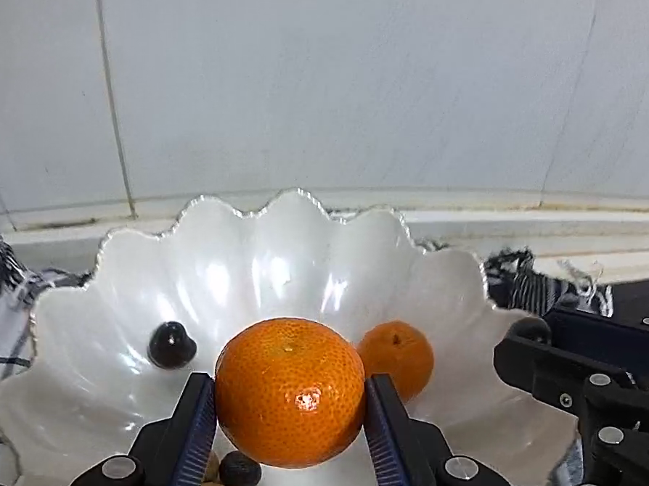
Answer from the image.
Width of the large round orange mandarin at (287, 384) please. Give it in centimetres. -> About 3.9 centimetres.
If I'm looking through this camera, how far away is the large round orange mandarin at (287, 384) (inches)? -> The camera is 4.2 inches from the large round orange mandarin at (287, 384).
